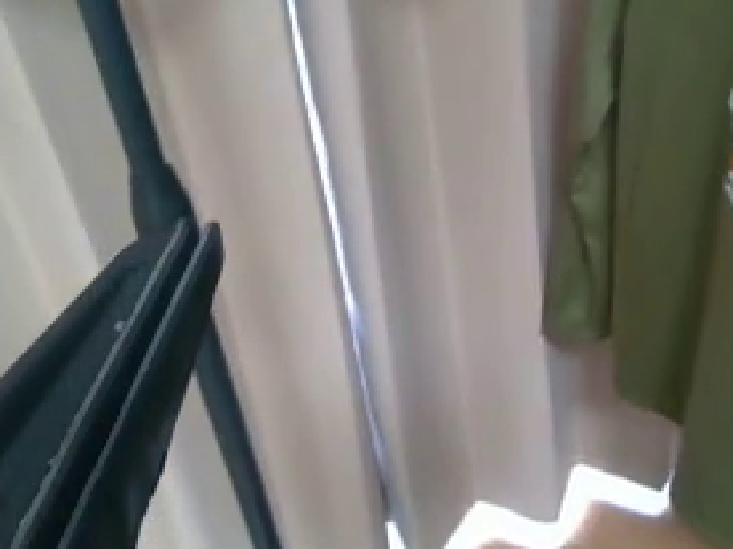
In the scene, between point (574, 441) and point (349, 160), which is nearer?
point (349, 160)

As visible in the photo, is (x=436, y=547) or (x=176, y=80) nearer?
(x=176, y=80)

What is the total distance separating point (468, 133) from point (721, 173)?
0.251m

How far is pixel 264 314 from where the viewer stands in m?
0.806

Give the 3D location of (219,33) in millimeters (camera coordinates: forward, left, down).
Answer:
(650, 106, -178)

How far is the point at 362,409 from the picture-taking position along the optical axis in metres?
0.888

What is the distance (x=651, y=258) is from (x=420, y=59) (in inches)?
9.58

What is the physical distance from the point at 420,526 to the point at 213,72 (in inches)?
23.77

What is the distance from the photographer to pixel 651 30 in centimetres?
54.6

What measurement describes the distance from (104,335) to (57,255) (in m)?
0.640

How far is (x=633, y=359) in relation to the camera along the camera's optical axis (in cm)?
72.6

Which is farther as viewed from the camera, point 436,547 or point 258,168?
point 436,547

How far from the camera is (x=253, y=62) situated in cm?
66.3

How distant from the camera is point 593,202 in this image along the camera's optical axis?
2.220 ft

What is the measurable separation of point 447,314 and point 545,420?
214 millimetres

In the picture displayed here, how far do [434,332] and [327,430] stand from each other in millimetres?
151

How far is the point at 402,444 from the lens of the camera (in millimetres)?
932

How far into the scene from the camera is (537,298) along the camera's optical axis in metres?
0.860

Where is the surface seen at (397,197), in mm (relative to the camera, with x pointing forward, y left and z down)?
(765, -28, -68)

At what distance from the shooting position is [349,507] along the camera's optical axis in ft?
3.160

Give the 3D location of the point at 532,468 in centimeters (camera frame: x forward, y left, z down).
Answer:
(101.6, -19.9, 23.1)
